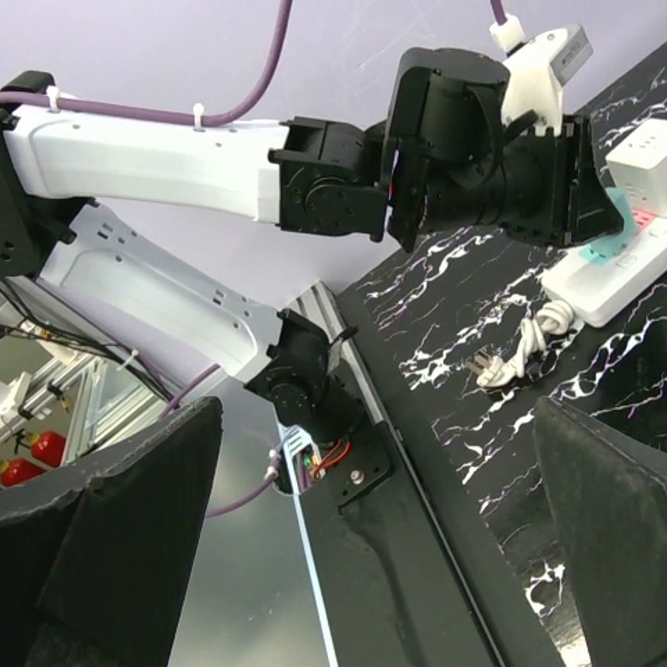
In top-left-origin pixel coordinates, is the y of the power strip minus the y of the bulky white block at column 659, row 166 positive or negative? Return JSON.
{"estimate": "positive"}
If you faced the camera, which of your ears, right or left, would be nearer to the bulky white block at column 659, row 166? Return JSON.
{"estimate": "left"}
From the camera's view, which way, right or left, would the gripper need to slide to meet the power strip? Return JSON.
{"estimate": "right"}
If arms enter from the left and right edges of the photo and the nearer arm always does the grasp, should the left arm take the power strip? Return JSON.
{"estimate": "no"}
